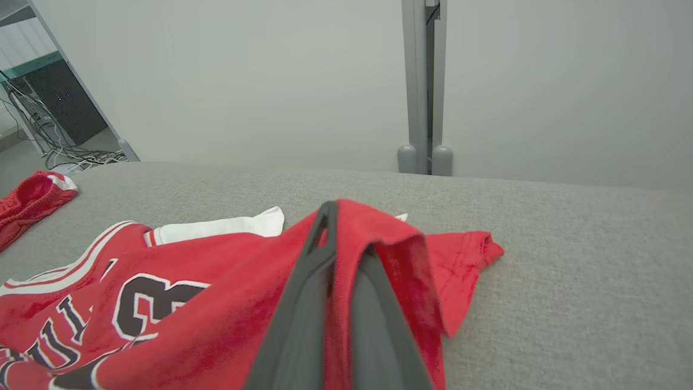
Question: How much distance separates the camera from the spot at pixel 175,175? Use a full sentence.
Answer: From the lens, the spot at pixel 175,175 is about 437 mm away.

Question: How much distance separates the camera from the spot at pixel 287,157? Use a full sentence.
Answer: From the lens, the spot at pixel 287,157 is about 751 mm away.

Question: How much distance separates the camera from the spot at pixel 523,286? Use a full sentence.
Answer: From the lens, the spot at pixel 523,286 is about 197 mm away.

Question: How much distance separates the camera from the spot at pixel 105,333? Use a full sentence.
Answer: From the lens, the spot at pixel 105,333 is about 181 mm away.

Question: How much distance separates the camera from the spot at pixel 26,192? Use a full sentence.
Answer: From the lens, the spot at pixel 26,192 is about 402 mm away.

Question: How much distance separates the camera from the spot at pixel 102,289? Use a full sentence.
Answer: From the lens, the spot at pixel 102,289 is about 195 mm away.

